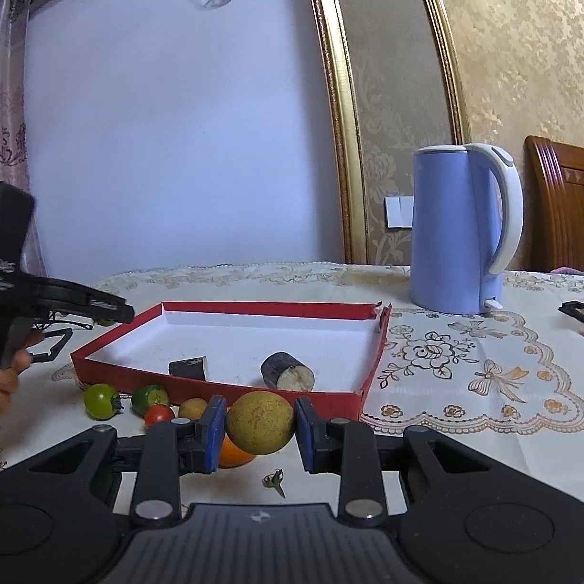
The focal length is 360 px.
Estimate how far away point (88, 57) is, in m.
0.992
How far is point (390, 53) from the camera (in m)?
0.774
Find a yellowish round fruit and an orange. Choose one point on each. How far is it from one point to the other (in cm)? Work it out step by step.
Yellowish round fruit: at (262, 419), depth ≈ 12.0 cm
Orange: at (233, 460), depth ≈ 22.3 cm
Gap across the image ≈ 6.1 cm
Depth gap = 22.3 − 12.0 = 10.3 cm
Straight-line distance = √(gap across the image² + depth gap²) = √(6.1² + 10.3²) = 12.0 cm
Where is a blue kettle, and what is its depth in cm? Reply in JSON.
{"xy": [464, 249], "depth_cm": 40.8}
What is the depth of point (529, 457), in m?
0.179
